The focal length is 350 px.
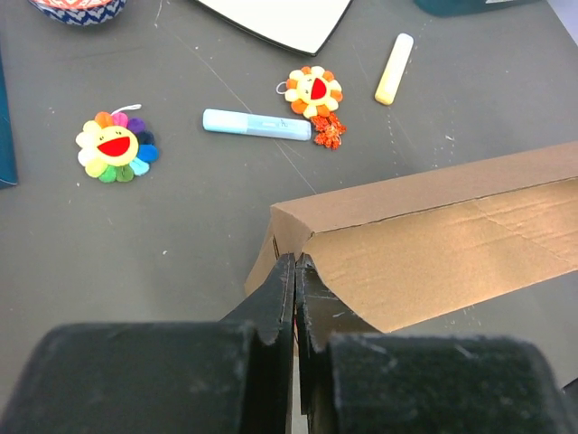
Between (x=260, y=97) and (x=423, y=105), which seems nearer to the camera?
(x=260, y=97)

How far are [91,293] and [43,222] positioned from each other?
0.080 meters

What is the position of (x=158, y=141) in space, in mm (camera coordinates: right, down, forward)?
(-142, -80, 368)

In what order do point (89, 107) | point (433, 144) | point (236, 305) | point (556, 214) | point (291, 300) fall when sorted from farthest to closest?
1. point (433, 144)
2. point (89, 107)
3. point (236, 305)
4. point (556, 214)
5. point (291, 300)

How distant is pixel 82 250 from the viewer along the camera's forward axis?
1.055ft

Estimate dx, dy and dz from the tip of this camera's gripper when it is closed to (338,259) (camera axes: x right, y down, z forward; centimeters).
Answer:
(2.2, 0.2, 3.2)

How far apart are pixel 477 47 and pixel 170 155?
0.468m

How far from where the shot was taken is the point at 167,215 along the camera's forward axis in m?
0.347

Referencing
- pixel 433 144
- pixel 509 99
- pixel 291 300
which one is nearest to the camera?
pixel 291 300

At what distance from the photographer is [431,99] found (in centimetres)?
46.6

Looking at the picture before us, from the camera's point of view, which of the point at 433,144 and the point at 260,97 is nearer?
the point at 260,97

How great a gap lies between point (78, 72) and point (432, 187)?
1.267 feet

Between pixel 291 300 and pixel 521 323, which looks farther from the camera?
pixel 521 323

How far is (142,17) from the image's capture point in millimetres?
410

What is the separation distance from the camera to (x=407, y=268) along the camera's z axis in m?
0.184

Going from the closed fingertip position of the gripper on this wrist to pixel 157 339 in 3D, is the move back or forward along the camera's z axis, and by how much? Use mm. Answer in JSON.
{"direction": "back", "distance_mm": 116}

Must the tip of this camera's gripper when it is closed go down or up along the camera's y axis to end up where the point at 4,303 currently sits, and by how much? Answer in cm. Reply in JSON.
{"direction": "down", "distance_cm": 5.3}

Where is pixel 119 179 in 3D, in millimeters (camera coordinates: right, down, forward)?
(-168, -37, 340)

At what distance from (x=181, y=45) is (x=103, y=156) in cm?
16.9

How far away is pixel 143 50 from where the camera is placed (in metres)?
0.397

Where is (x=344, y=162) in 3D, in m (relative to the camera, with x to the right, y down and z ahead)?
(0.059, -0.064, 0.409)

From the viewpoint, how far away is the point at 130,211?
34.1 centimetres

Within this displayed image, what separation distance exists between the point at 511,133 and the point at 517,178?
1.203 ft

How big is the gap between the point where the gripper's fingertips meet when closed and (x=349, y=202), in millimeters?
35

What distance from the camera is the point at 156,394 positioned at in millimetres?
30

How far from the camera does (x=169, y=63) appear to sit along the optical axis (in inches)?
15.70

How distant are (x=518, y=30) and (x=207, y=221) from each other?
0.568 metres
